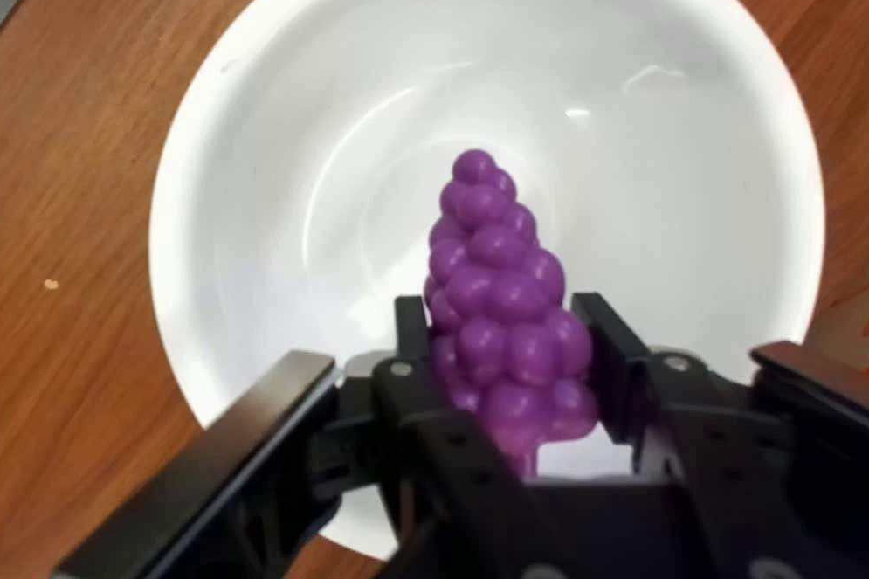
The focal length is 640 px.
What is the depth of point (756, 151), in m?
0.202
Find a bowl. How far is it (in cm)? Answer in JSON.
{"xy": [580, 60], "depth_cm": 22.3}
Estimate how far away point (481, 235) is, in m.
0.161
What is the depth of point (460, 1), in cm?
20.8
